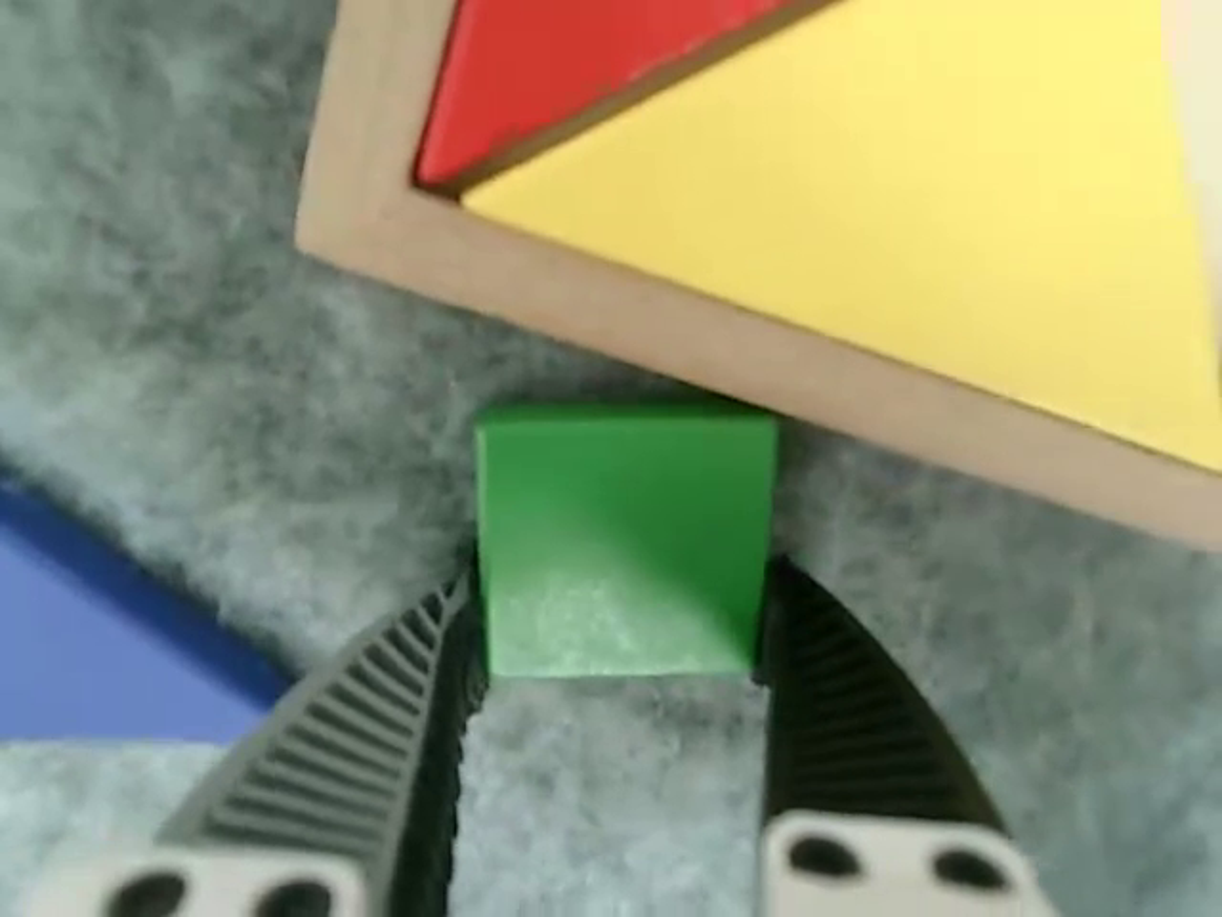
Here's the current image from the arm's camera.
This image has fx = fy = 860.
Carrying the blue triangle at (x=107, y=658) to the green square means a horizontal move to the right in the frame.
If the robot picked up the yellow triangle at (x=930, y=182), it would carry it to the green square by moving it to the left in the frame.
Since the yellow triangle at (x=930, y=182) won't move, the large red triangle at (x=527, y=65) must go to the right in the image to meet it.
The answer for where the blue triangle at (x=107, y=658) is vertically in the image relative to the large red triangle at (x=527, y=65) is down.
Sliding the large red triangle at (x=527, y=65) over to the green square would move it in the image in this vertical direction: down.
